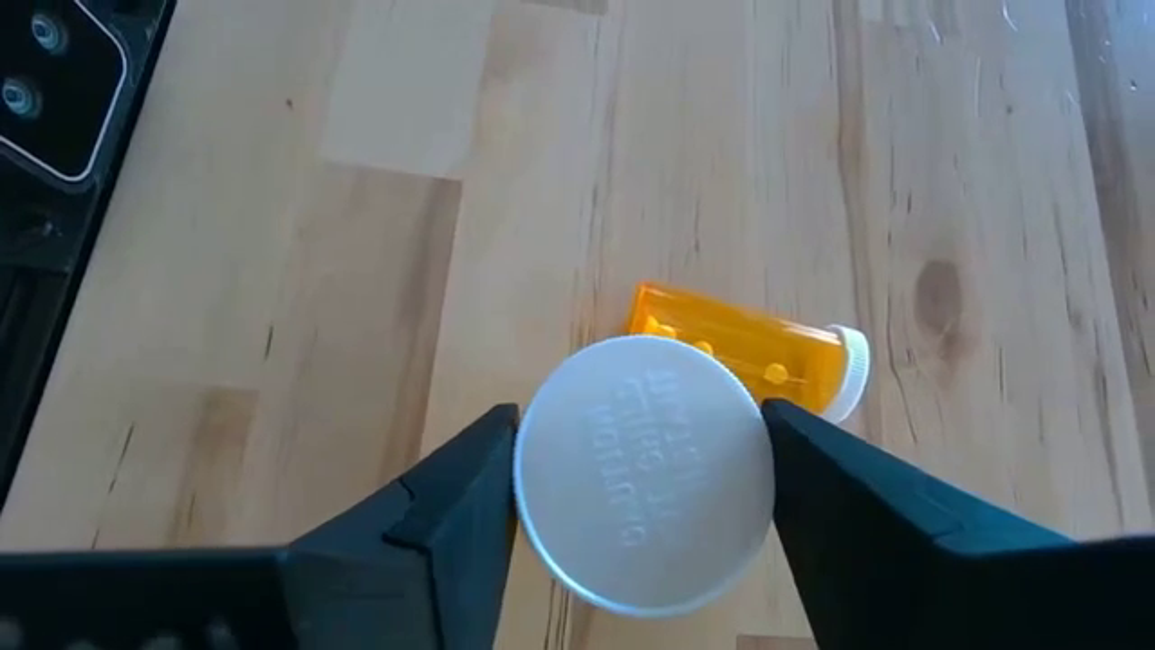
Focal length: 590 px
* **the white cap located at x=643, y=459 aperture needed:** 4.2 cm
